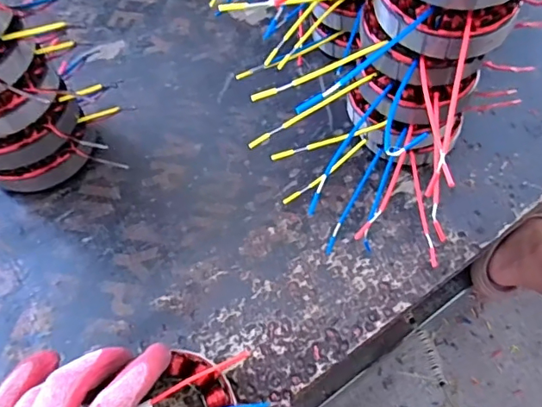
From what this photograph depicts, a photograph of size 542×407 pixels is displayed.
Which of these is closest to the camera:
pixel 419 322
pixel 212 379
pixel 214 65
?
pixel 212 379

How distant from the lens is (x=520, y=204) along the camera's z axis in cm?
37.4

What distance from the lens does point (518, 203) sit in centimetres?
37.4

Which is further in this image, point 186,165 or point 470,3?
point 186,165

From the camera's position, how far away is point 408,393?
2.689ft

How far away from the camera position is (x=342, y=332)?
1.122 ft

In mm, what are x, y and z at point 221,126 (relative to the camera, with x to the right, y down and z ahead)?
(-41, -67, 439)

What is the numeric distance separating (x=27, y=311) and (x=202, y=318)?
0.12 m

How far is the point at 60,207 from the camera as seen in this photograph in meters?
0.41

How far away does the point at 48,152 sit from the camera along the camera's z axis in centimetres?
39.3

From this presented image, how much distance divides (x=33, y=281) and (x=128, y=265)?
0.07 meters

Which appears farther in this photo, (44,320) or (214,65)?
(214,65)

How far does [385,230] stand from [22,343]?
0.27m

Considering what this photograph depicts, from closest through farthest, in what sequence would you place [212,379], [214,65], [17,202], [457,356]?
[212,379] < [17,202] < [214,65] < [457,356]

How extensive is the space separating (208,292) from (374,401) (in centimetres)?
57.9

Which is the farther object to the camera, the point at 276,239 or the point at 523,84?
the point at 523,84

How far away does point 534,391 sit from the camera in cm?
79.3

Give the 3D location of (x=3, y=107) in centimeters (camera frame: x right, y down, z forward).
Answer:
(-16.4, -6.0, 33.7)

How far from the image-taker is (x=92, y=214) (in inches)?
15.98

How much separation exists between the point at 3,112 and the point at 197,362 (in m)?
0.20

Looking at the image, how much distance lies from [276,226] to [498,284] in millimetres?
474

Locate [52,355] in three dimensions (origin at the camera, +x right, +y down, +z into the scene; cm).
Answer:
(-13.1, 9.3, 32.4)

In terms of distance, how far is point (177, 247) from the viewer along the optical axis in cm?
38.6
